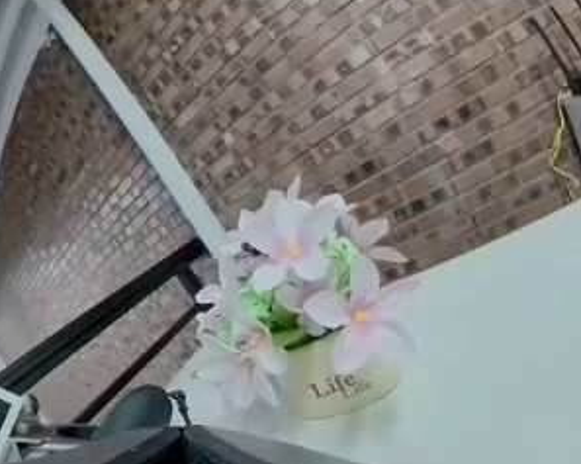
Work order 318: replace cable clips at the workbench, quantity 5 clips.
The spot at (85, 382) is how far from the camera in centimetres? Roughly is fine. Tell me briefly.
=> Looks like 214 centimeters.
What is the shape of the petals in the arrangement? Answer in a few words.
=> Long ovals with slightly pointed tips
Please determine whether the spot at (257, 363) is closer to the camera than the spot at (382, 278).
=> Yes.
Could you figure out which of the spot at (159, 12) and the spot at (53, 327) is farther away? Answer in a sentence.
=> My answer is the spot at (53, 327).
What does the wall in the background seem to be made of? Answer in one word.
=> Brick
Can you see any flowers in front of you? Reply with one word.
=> Yes
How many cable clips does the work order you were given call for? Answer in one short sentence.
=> The work order calls for 5 cable clips.
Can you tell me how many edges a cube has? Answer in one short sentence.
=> A cube has twelve edges.
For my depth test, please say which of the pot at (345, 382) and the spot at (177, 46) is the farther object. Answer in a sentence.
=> The spot at (177, 46) is further away.
